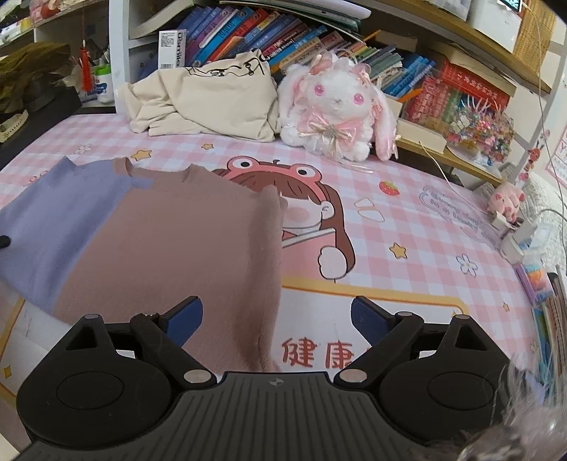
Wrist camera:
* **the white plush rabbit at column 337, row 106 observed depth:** 362 millimeters
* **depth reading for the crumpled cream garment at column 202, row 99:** 424 millimeters
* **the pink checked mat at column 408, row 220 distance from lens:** 348 millimeters
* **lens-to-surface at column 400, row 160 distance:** 495 millimeters
